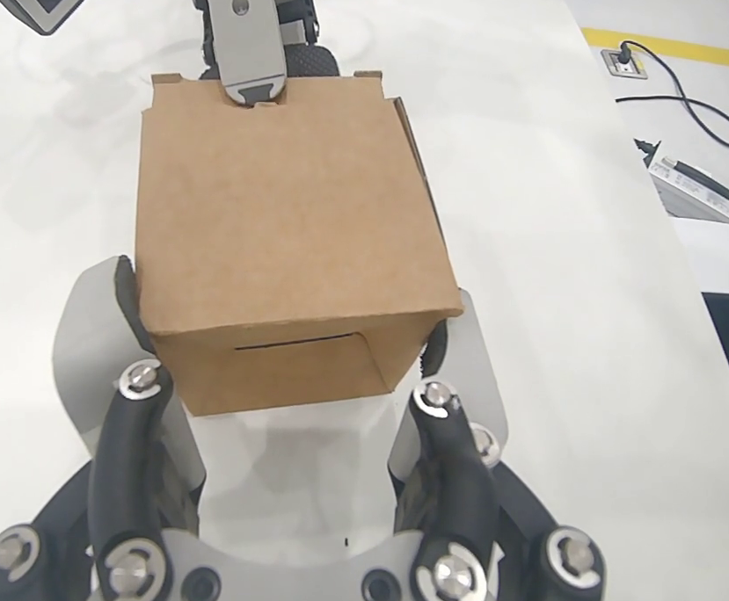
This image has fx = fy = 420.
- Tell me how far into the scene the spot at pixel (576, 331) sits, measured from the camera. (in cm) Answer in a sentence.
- The spot at pixel (576, 331) lies at roughly 20.9 cm from the camera.
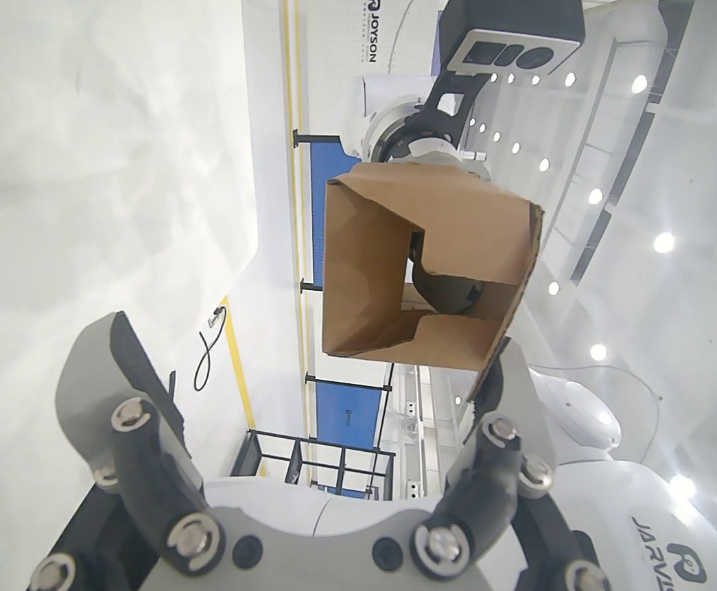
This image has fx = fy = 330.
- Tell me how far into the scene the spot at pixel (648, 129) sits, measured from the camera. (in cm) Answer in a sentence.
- The spot at pixel (648, 129) lies at roughly 387.8 cm from the camera.
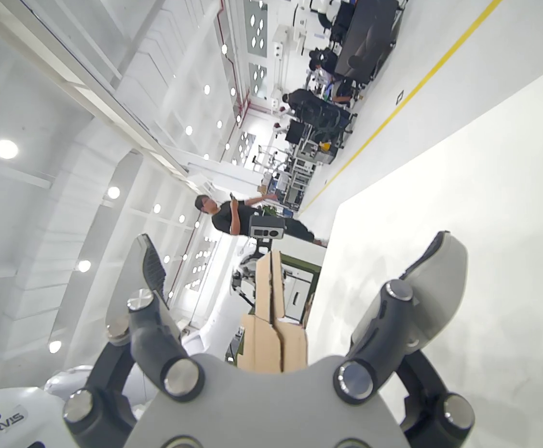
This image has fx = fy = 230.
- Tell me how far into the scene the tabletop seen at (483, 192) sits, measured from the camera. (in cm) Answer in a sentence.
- The tabletop seen at (483, 192) lies at roughly 24.1 cm from the camera.
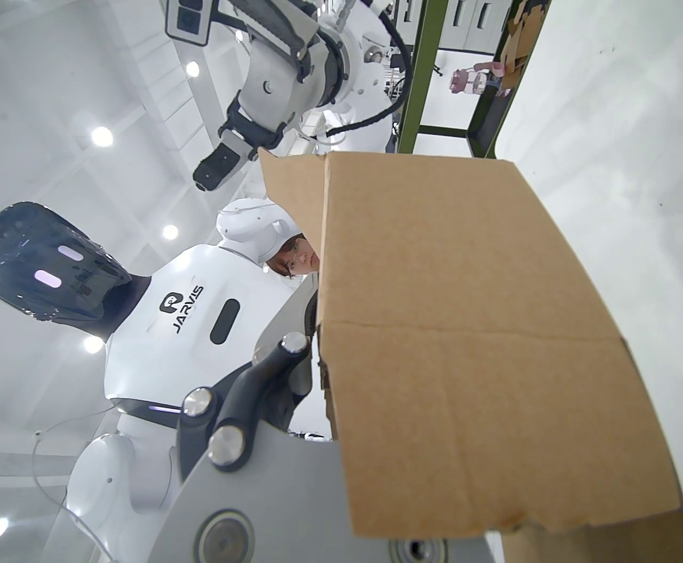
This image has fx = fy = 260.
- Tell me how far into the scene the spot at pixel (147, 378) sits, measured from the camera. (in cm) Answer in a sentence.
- The spot at pixel (147, 378) lies at roughly 32.1 cm from the camera.
